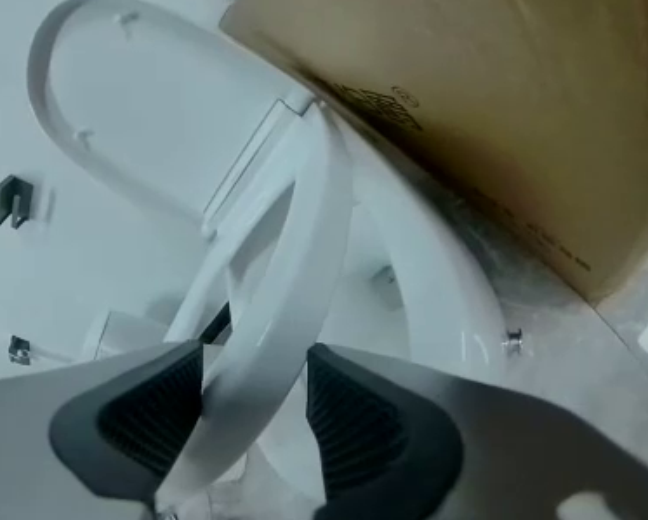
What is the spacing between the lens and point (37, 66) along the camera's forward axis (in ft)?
0.726

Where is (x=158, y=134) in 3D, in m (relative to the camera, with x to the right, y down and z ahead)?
(-0.313, -0.239, 0.402)

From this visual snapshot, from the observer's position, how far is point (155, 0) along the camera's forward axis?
1.197 feet

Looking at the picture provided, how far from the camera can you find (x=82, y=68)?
271mm

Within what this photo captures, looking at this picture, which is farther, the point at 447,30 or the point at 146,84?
the point at 146,84

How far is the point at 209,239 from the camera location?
0.539 meters

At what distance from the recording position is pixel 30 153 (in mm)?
444

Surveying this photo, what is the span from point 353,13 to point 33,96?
0.606 m

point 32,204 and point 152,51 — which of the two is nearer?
point 152,51

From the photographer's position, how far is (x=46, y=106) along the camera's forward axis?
28.0 centimetres

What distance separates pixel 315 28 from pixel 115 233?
3.078 feet

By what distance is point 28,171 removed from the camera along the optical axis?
0.471 meters

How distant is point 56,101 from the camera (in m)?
0.289

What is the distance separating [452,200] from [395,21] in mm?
560

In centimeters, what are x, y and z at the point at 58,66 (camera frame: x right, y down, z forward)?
(-49.1, -35.9, 24.9)

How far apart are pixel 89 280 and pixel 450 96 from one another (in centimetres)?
128.6

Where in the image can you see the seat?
(292, 265)

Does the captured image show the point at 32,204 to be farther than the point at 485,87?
Yes
